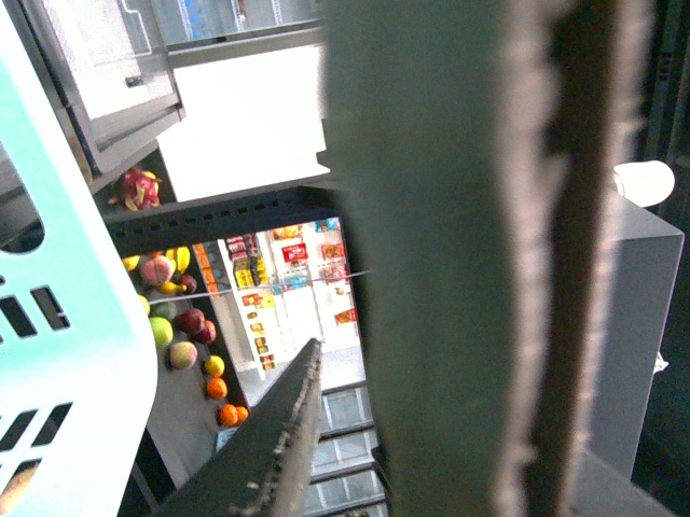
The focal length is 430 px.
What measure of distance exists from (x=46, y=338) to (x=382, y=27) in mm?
228

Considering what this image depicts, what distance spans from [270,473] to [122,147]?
2.844ft

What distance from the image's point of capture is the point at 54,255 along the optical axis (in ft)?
0.65

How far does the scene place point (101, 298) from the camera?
0.21m

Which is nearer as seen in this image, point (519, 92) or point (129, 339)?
point (519, 92)

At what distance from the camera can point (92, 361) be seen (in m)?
0.22

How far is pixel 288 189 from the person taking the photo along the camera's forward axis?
0.62 m

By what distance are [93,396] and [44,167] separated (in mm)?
110

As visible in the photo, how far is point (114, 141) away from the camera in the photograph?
2.497 feet

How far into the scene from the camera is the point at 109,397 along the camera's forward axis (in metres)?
0.21

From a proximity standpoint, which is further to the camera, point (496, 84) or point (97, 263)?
point (97, 263)

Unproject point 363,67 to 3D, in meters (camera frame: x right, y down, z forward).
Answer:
(0.003, -0.029, 0.064)

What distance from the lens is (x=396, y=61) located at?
61mm

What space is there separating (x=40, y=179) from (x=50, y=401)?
0.11 m

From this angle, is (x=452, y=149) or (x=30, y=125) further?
(x=30, y=125)

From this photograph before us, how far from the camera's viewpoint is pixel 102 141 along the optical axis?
71.2 cm

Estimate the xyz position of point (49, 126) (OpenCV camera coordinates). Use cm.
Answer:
(-12.9, -6.0, 18.7)

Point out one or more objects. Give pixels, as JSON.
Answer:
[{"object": "light green basket", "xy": [65, 324]}]
